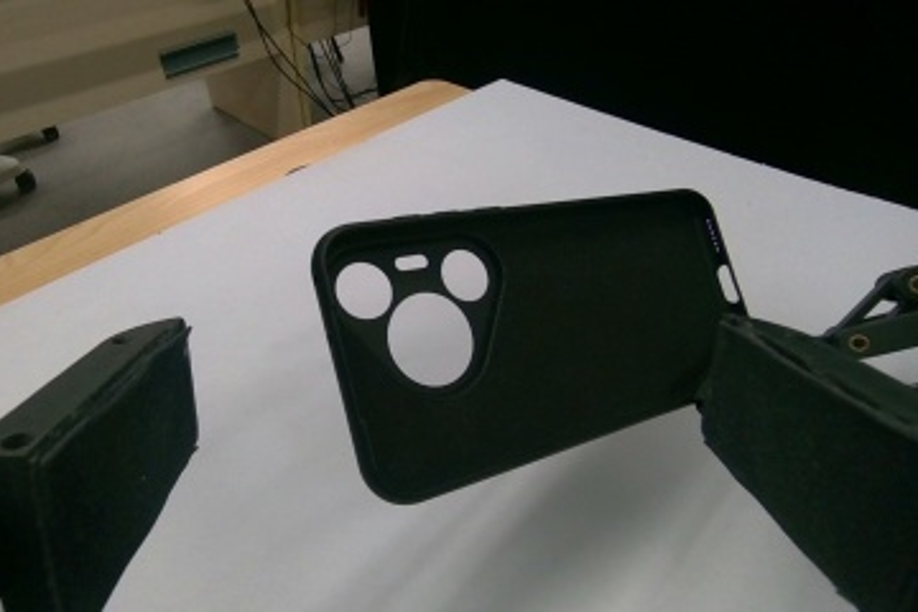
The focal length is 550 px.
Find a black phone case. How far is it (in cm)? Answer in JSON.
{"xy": [595, 314], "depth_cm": 19.0}
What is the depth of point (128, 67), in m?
1.280
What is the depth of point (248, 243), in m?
0.396
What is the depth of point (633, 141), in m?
0.486
